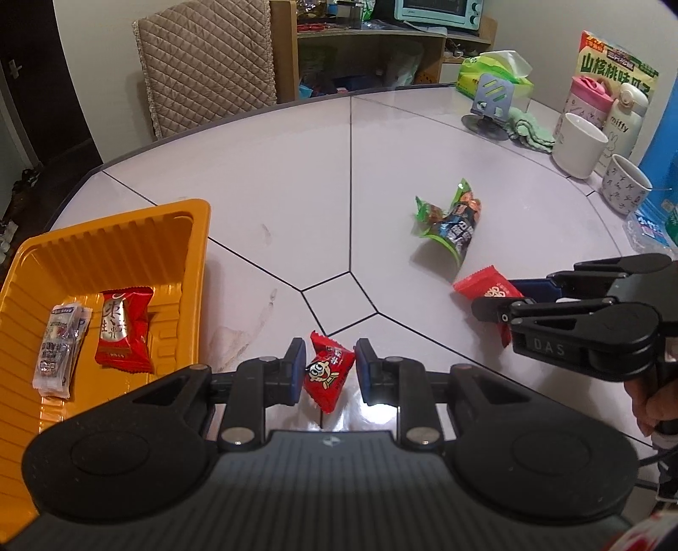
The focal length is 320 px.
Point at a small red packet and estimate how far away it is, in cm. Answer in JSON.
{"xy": [330, 366], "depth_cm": 14.6}
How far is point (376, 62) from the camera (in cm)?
123.2
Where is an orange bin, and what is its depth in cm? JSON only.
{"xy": [156, 247], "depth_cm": 22.8}
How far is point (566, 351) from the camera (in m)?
0.120
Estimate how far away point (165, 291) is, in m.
0.248
